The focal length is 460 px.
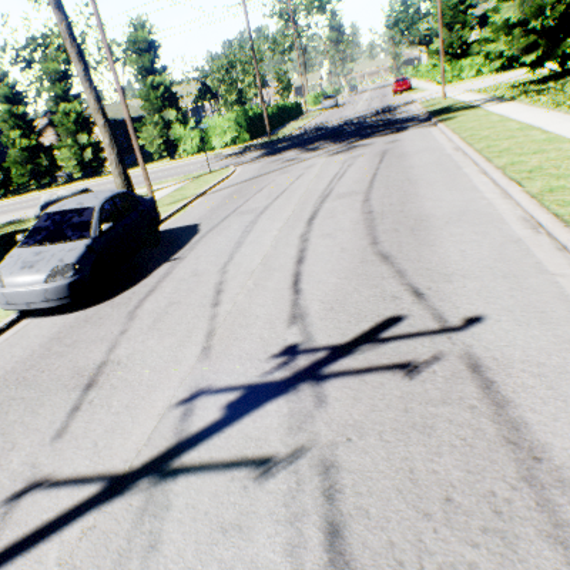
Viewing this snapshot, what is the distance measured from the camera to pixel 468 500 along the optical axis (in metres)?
3.01

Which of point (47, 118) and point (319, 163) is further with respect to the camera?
point (47, 118)

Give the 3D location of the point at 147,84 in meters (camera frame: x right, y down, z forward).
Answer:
(-10.83, -15.51, 34.98)

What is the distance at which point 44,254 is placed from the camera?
7944mm

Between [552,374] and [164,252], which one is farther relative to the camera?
[164,252]

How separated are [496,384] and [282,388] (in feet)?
6.11

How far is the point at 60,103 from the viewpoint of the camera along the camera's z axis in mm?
37740

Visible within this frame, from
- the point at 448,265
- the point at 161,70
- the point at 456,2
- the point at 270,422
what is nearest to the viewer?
the point at 270,422

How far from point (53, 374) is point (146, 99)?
35047mm

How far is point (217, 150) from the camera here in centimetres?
3591

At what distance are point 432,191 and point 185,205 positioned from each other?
846 centimetres

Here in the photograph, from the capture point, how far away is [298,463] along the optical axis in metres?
3.54

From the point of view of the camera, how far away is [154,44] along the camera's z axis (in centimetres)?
3505

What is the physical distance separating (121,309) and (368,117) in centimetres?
2985

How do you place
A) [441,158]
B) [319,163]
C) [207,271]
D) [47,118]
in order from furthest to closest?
[47,118] > [319,163] > [441,158] > [207,271]

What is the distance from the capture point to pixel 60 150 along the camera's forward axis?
39426mm

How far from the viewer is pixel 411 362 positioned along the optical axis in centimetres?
459

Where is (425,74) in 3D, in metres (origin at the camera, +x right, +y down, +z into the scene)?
(20.33, -31.21, 72.73)

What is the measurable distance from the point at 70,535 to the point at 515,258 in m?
6.05

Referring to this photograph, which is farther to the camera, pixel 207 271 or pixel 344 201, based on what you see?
pixel 344 201

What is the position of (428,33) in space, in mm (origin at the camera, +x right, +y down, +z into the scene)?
(21248, -38307, 74857)

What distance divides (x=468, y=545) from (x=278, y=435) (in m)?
1.61

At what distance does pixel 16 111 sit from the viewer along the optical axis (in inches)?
1490
